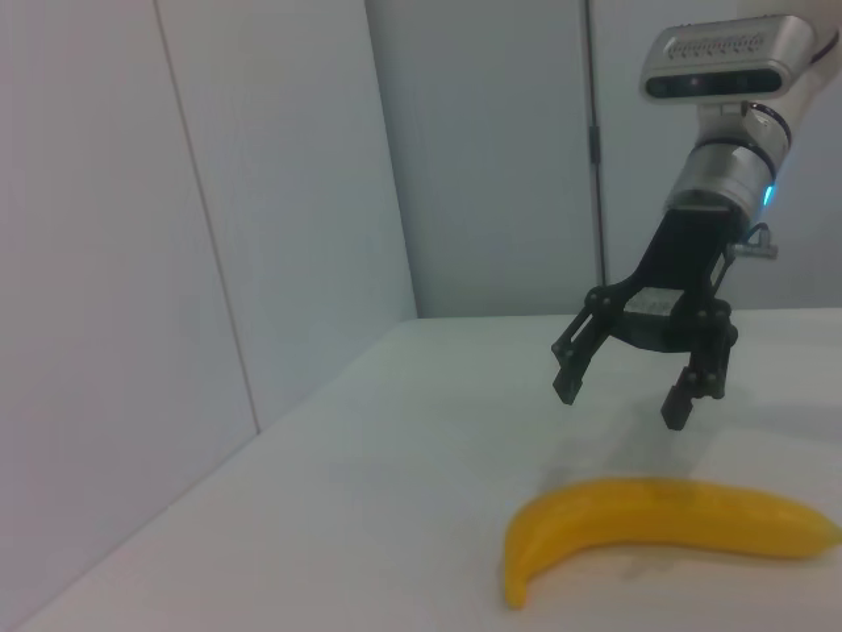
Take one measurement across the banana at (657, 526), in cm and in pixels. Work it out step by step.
True size ≈ 17.1 cm
Endpoints: (505, 553), (799, 501)
Apparent size = sqrt((799 - 505)^2 + (553 - 501)^2) = 299 px
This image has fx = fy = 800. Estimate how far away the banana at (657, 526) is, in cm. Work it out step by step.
Distance from the camera = focal length * true size / apparent size = 800 * 17.1 / 299 = 45.8 cm
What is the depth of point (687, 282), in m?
0.47
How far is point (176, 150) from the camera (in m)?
0.63
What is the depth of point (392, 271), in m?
0.98
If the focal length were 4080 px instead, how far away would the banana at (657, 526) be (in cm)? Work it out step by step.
Distance from the camera = focal length * true size / apparent size = 4080 * 17.1 / 299 = 233.3 cm
